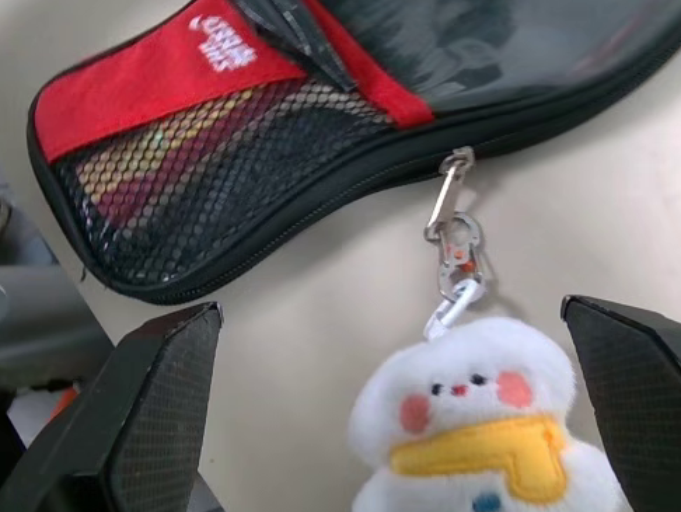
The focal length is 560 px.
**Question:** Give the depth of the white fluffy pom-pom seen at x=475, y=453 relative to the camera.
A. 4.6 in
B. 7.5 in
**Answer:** A. 4.6 in

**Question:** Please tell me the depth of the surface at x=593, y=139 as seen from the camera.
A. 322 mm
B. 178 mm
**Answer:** B. 178 mm

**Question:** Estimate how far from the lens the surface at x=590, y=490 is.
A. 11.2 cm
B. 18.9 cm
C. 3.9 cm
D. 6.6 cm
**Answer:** A. 11.2 cm

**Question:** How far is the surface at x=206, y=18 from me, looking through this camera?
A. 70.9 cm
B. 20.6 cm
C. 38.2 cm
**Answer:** B. 20.6 cm

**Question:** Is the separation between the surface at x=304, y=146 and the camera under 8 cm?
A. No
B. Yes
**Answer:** A. No

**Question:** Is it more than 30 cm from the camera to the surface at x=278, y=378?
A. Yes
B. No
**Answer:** B. No

